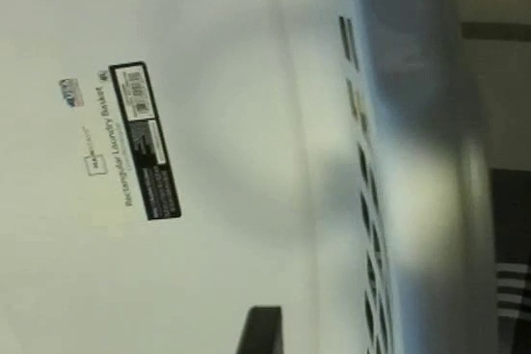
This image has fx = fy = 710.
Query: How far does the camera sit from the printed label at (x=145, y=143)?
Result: 0.440 metres
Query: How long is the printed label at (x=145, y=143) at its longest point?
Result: 0.084 metres
